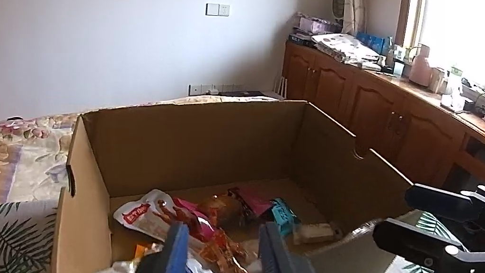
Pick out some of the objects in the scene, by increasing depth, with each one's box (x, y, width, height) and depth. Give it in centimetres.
- white red snack package: [114, 189, 90, 65], 32.3 cm
- teal snack package: [271, 198, 28, 39], 34.8 cm
- wooden cabinet: [389, 98, 76, 88], 113.9 cm
- pink thermos: [409, 45, 23, 42], 133.4 cm
- wooden cabinet: [343, 70, 60, 89], 143.0 cm
- wooden cabinet: [283, 43, 34, 57], 199.5 cm

